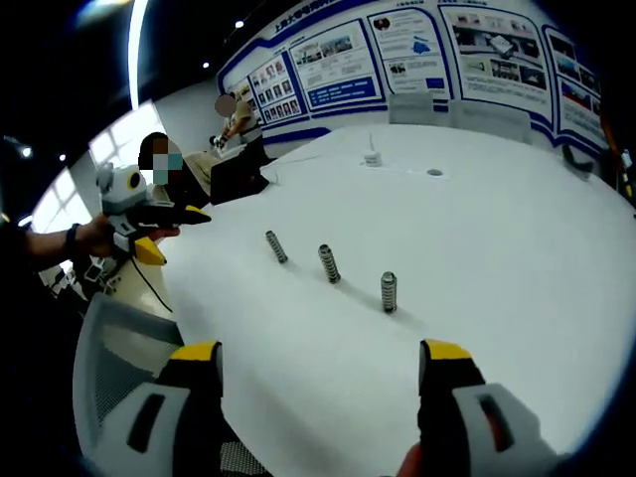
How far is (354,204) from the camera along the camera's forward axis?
0.408 metres

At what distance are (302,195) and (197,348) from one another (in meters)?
0.452

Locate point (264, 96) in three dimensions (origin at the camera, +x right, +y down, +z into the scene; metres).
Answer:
(-0.958, -2.516, 2.773)

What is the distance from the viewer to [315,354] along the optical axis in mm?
204

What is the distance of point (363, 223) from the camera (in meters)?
0.354

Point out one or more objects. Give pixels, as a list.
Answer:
- grey chair [110,348]

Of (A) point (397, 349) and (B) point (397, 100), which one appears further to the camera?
(B) point (397, 100)

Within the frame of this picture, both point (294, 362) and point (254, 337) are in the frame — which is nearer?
point (294, 362)

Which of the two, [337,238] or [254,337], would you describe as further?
[337,238]

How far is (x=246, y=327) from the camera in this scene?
252 millimetres

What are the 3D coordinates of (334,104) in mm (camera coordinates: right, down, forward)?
(160, -1791, 2210)

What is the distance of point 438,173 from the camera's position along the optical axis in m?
0.422

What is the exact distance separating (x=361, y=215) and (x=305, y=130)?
9.910ft

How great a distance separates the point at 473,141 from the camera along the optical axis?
558 millimetres

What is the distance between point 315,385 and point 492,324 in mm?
201

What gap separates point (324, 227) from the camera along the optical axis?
0.375 m

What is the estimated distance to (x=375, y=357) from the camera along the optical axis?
184 mm

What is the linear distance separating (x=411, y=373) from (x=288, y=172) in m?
0.671
